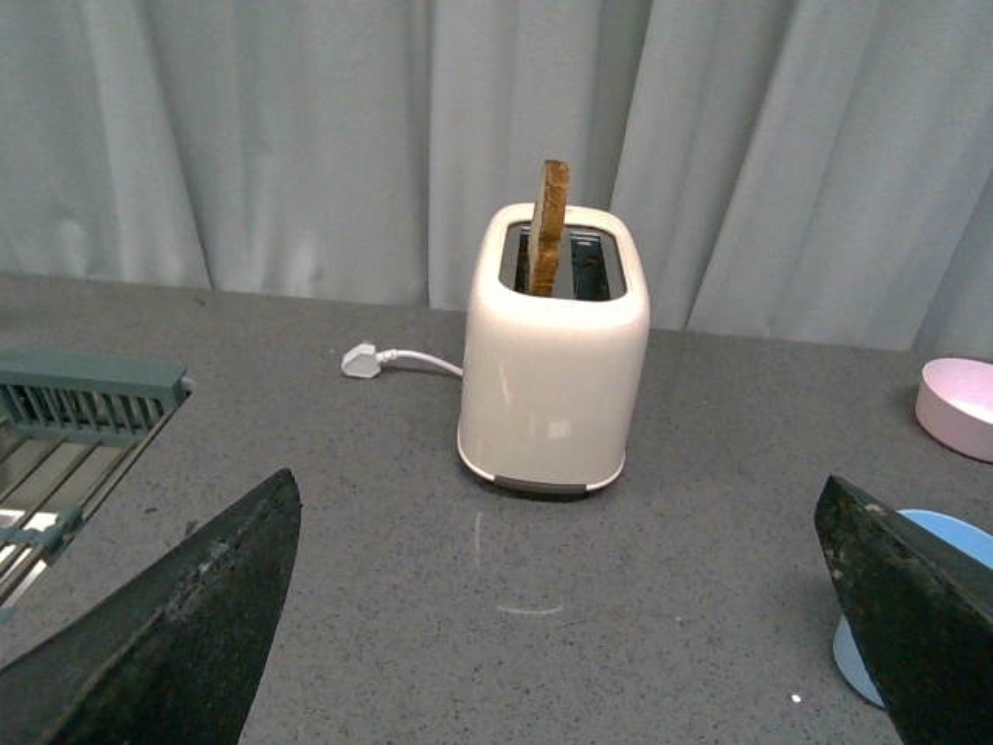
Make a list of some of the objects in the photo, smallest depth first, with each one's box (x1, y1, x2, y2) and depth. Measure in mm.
bread slice: [528, 160, 569, 296], 395 mm
grey dish rack: [0, 349, 186, 621], 599 mm
pink bowl: [915, 359, 993, 463], 620 mm

